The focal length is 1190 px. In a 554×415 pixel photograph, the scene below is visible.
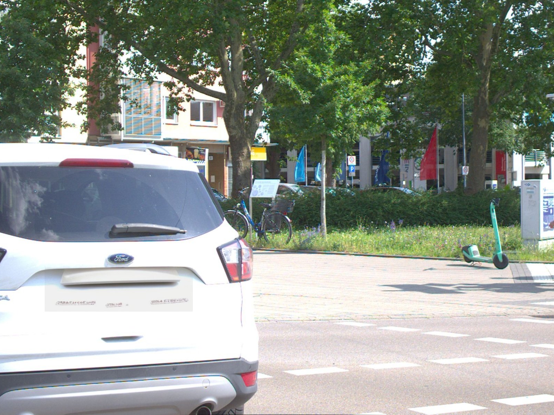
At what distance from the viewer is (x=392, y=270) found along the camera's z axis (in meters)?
19.3

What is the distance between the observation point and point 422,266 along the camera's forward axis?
19878 millimetres

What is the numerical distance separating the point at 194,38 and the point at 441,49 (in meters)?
8.89

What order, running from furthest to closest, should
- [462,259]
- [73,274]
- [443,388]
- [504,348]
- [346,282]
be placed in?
[462,259]
[346,282]
[504,348]
[443,388]
[73,274]

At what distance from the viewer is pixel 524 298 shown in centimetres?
1577

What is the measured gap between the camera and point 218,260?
5935 millimetres

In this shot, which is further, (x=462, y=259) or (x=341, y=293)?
(x=462, y=259)

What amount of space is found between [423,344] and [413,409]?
347 centimetres

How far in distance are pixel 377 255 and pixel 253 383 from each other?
16765 millimetres

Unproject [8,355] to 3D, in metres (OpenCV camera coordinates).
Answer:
(-1.10, 0.60, 4.85)

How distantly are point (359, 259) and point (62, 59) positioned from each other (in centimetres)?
1650

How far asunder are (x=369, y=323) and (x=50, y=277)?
8543 millimetres

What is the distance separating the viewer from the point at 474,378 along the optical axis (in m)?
9.01

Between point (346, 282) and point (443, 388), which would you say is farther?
point (346, 282)

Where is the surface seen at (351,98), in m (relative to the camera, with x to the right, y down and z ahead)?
(1.62, -2.37, 25.86)

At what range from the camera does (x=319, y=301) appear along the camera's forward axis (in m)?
15.5

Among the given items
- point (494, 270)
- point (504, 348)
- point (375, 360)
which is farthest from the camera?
point (494, 270)

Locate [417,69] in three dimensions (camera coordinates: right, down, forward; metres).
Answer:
(5.16, -5.02, 43.45)

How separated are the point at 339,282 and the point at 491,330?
553 centimetres

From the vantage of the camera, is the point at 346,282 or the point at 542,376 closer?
the point at 542,376

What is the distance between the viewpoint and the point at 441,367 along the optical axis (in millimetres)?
9751

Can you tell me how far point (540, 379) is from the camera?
8966 mm

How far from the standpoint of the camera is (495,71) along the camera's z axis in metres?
39.4
